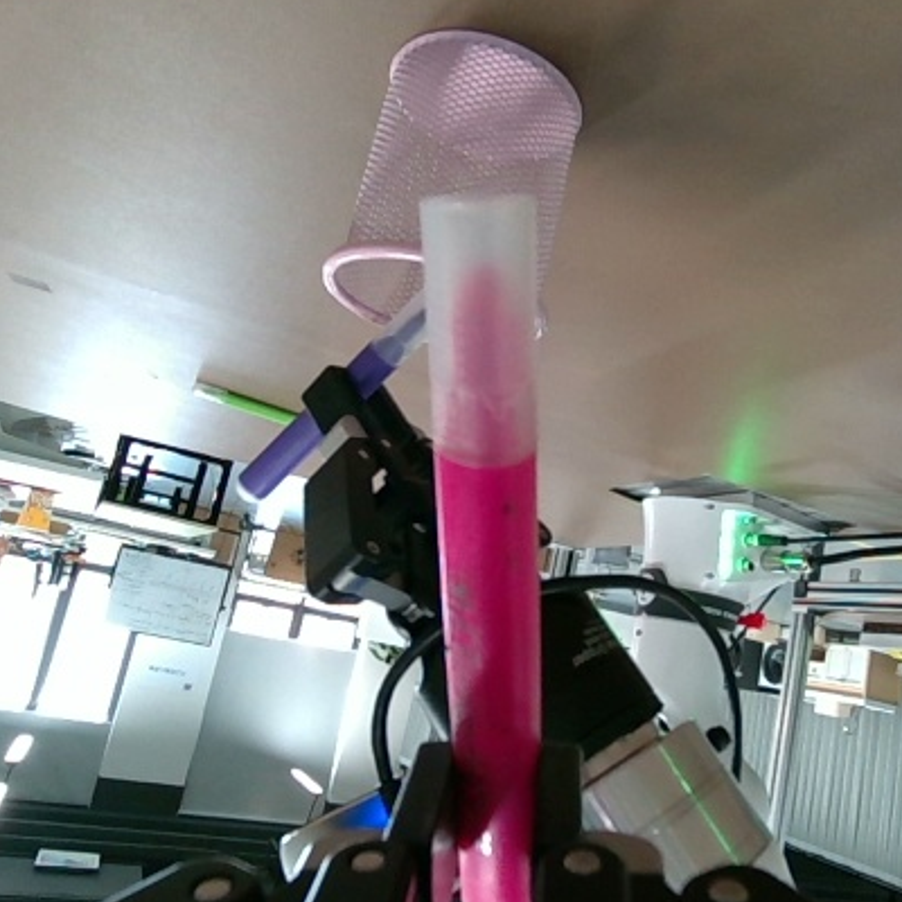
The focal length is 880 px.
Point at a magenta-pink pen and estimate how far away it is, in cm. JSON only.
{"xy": [476, 240], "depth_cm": 11.2}
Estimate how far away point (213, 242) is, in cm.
57.7
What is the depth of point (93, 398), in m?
1.157
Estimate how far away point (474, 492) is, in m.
0.124
